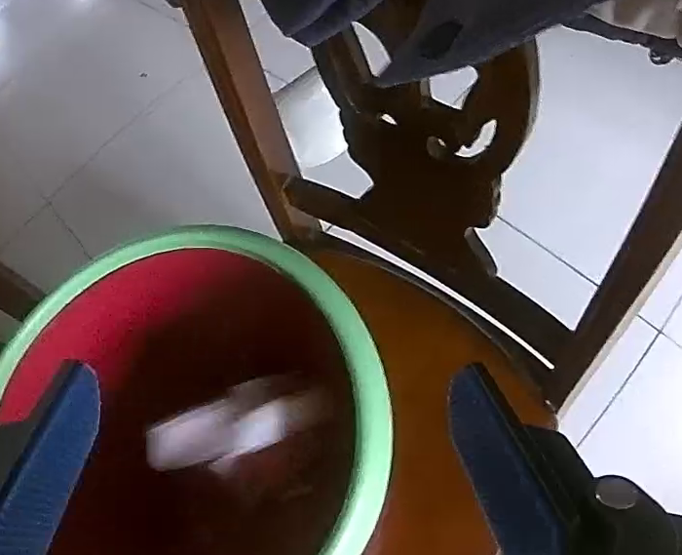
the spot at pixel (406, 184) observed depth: 43.8 cm
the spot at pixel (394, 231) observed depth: 49.7 cm
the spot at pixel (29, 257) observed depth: 125.7 cm
